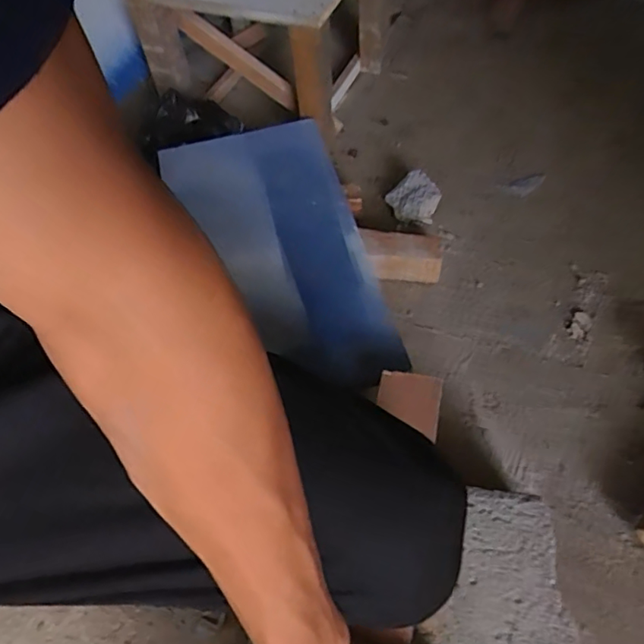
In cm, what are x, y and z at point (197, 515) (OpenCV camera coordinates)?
(-5.4, 8.3, 23.8)

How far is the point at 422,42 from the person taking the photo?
3.437 ft

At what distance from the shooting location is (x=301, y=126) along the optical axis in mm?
765

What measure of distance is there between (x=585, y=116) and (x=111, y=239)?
0.85 meters

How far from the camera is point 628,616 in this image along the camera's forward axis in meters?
0.47

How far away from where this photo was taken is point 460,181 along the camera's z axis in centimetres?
80.9

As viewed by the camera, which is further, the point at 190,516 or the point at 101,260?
the point at 190,516

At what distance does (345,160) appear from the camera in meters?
0.82

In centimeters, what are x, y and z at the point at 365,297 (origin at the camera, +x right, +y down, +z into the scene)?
(4.8, -2.7, 60.2)

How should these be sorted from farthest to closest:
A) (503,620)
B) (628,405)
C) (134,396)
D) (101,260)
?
(628,405) → (503,620) → (134,396) → (101,260)

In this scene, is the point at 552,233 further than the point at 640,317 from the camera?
Yes

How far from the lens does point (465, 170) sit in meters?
0.84

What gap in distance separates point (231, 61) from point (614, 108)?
1.885 ft

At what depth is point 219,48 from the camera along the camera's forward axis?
779 millimetres

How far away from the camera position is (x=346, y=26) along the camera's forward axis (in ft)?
3.14

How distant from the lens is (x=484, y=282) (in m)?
0.68

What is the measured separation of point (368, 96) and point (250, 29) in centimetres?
22.4

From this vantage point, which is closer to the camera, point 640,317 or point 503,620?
point 503,620

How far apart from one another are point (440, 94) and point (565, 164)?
249 mm

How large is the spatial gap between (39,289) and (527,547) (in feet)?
1.34

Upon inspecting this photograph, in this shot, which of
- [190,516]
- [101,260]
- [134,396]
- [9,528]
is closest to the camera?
[101,260]

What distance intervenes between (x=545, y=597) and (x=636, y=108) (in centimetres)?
72.3

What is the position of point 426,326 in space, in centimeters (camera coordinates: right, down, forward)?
(12.2, 0.5, 64.7)
